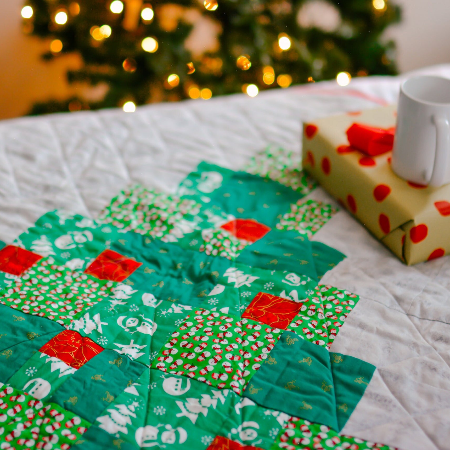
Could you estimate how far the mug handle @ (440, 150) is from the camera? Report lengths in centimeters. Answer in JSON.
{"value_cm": 71.1}
